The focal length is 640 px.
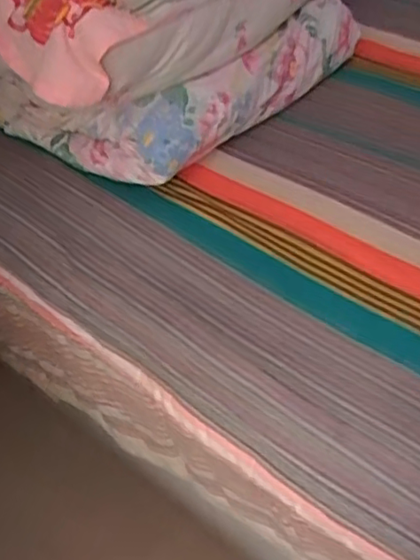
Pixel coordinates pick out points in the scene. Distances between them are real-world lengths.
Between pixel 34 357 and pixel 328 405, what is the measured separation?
0.59 metres

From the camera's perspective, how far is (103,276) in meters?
0.84

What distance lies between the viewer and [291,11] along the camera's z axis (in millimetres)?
963

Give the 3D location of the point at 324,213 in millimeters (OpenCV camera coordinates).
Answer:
(155, -90, 871)

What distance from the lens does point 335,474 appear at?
26.58 inches

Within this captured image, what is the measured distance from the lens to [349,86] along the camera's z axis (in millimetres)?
1047

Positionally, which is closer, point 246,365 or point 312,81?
point 246,365

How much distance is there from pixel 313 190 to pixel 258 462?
1.245ft

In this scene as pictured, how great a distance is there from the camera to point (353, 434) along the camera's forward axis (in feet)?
2.21

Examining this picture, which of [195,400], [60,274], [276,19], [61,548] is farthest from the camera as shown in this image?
[61,548]

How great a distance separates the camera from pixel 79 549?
4.294 ft

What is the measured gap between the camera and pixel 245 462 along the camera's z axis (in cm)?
74.3

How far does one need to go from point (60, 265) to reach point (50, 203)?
107 mm

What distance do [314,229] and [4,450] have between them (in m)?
0.87

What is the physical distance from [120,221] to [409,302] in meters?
0.39

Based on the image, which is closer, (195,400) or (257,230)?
(195,400)

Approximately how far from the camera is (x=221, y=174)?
3.073 feet

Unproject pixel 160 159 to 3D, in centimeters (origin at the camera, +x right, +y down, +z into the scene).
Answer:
(-6.6, -16.2, 84.9)

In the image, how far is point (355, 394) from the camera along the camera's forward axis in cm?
69.6

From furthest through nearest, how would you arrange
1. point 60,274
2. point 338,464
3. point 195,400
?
point 60,274
point 195,400
point 338,464

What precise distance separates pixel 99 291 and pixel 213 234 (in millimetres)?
168

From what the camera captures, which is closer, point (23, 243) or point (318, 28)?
point (23, 243)

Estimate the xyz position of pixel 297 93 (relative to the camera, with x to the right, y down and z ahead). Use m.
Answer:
(0.137, -0.293, 0.998)
